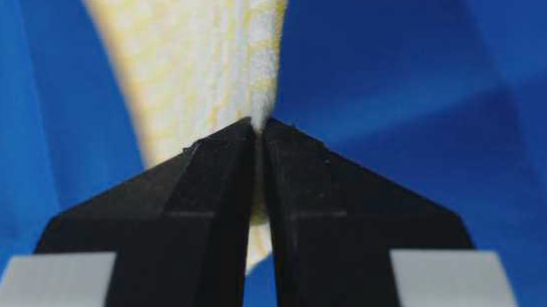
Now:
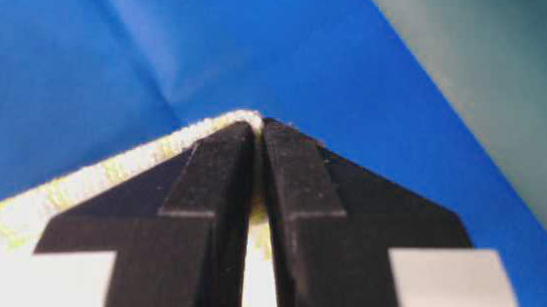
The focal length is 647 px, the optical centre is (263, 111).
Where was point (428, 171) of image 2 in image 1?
out of view
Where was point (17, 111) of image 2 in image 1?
out of view
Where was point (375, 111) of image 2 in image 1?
out of view
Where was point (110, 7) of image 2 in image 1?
out of view
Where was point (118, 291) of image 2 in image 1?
on the gripper
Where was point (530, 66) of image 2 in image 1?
out of view
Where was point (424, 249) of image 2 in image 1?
on the gripper
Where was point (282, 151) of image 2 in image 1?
on the gripper
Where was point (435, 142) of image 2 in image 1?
out of view
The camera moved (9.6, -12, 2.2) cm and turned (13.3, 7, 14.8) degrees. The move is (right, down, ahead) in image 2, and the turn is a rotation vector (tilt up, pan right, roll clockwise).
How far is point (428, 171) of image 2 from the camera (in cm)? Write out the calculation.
In image 1: out of view, so can't triangulate
Estimated depth ≈ 29.9 cm
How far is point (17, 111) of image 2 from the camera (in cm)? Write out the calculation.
In image 1: out of view, so can't triangulate
Estimated depth ≈ 32.8 cm
